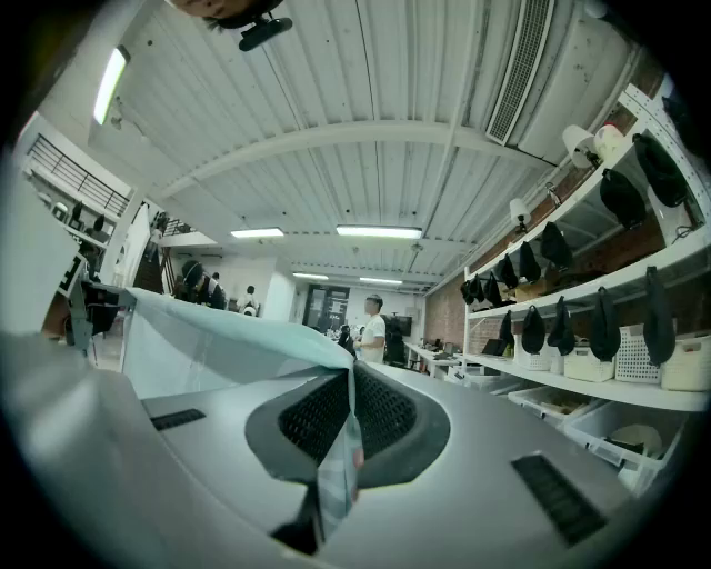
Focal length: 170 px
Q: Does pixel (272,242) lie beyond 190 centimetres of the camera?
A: Yes.
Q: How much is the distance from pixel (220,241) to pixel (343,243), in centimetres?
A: The distance is about 363.9 centimetres.
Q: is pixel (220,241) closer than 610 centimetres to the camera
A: Yes.
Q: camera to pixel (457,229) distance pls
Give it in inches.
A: Maybe 96.9 inches.
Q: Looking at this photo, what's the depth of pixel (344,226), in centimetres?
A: Depth: 231.1 centimetres.
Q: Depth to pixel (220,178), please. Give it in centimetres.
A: Maybe 188.9 centimetres.
